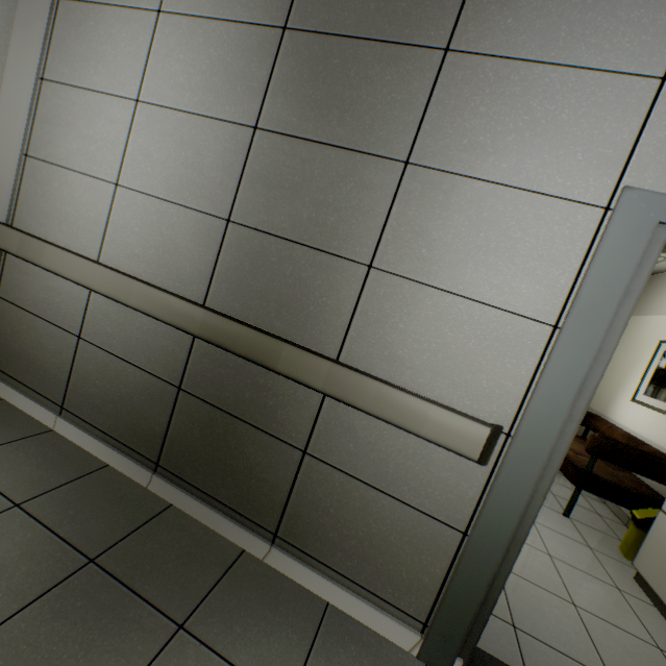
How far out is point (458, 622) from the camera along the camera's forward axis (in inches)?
58.3

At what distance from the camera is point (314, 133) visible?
1.63 meters

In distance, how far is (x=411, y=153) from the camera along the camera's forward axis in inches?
59.0

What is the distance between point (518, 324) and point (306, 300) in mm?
956

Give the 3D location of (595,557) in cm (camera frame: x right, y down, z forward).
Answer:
(232, 198, 294)

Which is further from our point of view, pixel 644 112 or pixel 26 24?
pixel 26 24

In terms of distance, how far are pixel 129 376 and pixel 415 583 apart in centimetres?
190

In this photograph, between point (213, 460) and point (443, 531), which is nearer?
point (443, 531)

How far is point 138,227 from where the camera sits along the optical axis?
1.96m

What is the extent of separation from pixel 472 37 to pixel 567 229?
3.00 feet

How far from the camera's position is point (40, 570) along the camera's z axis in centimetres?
136

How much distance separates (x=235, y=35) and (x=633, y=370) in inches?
239

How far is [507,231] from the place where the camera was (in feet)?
4.58

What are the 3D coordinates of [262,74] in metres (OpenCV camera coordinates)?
(-0.36, -1.32, 1.70)

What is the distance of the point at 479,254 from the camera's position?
143 cm

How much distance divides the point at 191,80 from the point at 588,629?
4005 mm

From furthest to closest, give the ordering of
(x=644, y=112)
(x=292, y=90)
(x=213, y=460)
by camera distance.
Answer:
(x=213, y=460), (x=292, y=90), (x=644, y=112)

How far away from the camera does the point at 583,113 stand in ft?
4.29

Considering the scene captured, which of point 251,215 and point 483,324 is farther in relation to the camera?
point 251,215

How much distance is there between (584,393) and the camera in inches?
52.4

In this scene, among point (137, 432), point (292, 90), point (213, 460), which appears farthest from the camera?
point (137, 432)

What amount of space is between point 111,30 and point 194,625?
10.3 feet

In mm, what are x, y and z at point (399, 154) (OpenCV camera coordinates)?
(303, -810, 1514)
